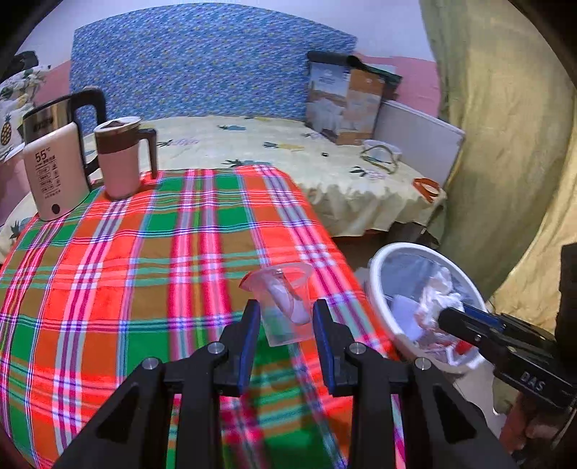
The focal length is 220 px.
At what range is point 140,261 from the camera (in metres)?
0.225

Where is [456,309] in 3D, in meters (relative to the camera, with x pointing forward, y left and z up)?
(0.126, -0.128, -0.046)

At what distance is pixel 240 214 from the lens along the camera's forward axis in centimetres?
32.8

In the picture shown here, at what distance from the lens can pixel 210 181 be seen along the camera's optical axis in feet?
1.279

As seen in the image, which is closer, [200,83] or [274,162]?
[274,162]

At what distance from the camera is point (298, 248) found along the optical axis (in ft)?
0.960

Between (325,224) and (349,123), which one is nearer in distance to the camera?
(325,224)

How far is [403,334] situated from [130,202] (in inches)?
17.41

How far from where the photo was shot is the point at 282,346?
0.620 feet

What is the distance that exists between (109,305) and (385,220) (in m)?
0.880

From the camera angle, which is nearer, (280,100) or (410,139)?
(410,139)

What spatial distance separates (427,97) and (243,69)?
1122mm

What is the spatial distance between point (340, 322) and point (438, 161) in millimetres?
1166

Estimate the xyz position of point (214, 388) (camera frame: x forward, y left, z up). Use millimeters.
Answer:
(62, 24, -47)

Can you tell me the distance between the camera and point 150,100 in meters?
0.934

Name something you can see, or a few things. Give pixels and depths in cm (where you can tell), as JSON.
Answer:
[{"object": "curtain", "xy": [505, 144]}, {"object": "bin", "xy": [375, 285], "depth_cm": 26.2}, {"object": "clear plastic cup", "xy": [285, 307]}, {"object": "table", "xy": [144, 253], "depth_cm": 23.6}, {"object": "yellow sheet", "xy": [289, 159], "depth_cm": 77.2}, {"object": "cream kettle", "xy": [54, 177]}]

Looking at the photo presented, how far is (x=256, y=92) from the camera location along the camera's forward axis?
117.4 cm

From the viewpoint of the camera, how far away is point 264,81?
1138mm
